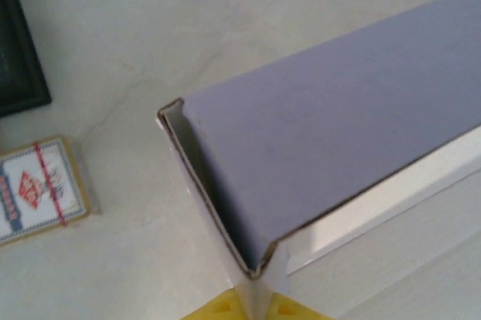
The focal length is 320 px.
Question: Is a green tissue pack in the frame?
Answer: No.

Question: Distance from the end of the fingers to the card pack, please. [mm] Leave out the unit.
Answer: 188

